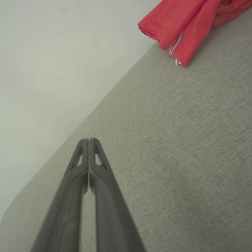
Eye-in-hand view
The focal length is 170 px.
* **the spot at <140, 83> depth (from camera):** 14.8 inches
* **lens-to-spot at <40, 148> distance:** 26.0 inches
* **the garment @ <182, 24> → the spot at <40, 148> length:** 24.6 inches
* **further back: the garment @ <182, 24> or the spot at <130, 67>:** the spot at <130, 67>
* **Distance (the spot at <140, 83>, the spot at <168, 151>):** 7.9 inches
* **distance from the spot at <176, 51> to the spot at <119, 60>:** 13.1 inches
